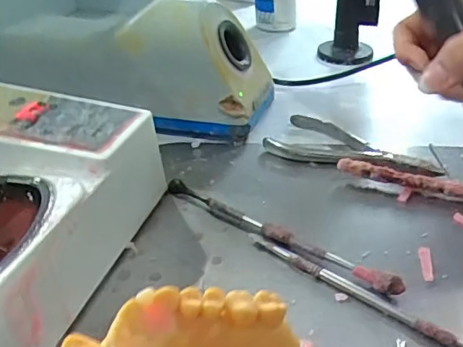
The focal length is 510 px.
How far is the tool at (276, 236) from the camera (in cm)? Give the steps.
Edges: (169, 183), (403, 290)
True span parallel to the image plane ≈ 15.1 cm
Apparent span = √((403 - 169)² + (290 - 183)²) = 257 px
Distance = focal length · true span / apparent span = 510 · 15.1 / 257 = 30.0 cm
